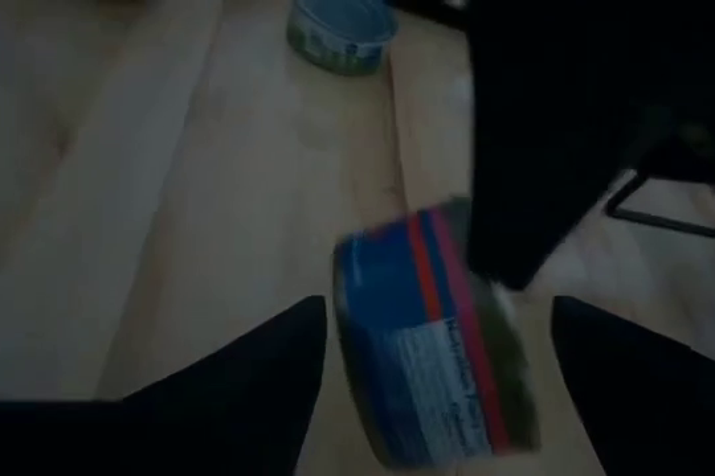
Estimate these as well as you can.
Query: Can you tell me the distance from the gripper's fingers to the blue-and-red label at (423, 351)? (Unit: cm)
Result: About 1.0 cm from the blue-and-red label at (423, 351).
